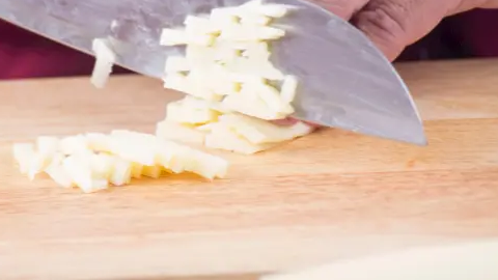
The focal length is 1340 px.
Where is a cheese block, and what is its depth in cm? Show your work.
Pixel: (102, 62)
Edge pixels: (100, 87), (104, 39)
Size in pixels = √((104 − 100)² + (87 − 39)²) = 48 px
Physical size ≈ 2.0 cm
Depth = focal length × physical size ÷ size in pixels = 1340 × 2.0 ÷ 48 = 55.8 cm
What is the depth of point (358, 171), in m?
0.520
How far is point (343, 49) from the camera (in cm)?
51.9
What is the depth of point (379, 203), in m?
0.498
